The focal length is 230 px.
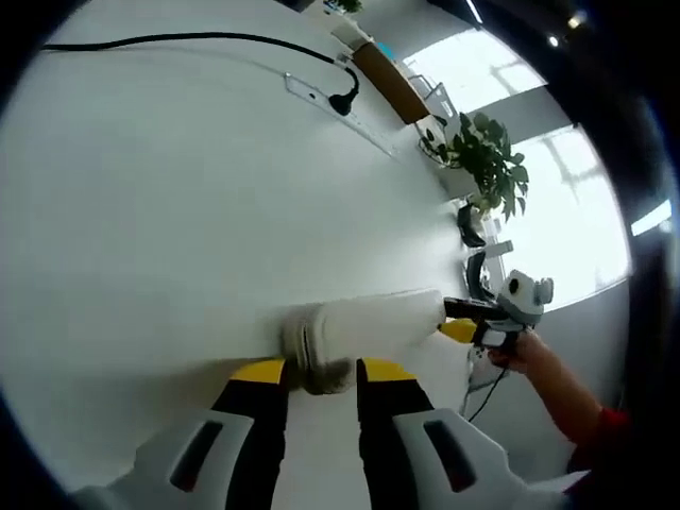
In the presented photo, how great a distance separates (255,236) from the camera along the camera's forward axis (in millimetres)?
140

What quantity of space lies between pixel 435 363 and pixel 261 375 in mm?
302

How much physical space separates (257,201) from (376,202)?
16.8 cm

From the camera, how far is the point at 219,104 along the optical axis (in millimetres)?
137

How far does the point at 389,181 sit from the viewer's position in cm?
32.9

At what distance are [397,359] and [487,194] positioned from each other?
76.9 centimetres

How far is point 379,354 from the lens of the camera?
0.14 meters

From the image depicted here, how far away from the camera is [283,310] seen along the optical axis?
0.459 ft

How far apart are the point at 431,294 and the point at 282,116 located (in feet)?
0.87

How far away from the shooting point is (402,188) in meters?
0.36

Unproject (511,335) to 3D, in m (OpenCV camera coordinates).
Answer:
(0.234, 0.102, 0.210)

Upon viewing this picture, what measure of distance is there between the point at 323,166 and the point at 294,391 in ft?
0.66

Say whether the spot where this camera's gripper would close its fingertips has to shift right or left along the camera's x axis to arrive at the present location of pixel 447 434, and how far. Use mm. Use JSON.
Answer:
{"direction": "right", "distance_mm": 39}

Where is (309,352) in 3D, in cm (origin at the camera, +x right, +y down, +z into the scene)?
(-1.2, 4.9, 10.9)

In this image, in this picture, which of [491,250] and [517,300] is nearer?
[517,300]

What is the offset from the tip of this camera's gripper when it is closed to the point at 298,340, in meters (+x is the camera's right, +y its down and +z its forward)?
(-0.017, -0.004, -0.006)

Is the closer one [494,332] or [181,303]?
[181,303]

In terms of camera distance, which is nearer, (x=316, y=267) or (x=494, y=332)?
(x=316, y=267)

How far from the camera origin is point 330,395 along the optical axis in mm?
144

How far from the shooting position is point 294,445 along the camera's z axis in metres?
0.11

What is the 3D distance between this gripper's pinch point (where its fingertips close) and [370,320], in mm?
35

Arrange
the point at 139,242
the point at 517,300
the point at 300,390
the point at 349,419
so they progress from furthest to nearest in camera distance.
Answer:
the point at 517,300
the point at 349,419
the point at 300,390
the point at 139,242

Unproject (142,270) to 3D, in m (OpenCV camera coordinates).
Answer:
(-0.095, 0.007, 0.083)

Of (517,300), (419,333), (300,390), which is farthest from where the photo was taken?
(517,300)

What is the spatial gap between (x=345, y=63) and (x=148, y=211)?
60.6 cm

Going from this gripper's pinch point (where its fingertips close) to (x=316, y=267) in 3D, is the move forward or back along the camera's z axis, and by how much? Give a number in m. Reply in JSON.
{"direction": "forward", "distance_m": 0.047}

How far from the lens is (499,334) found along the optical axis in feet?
0.69
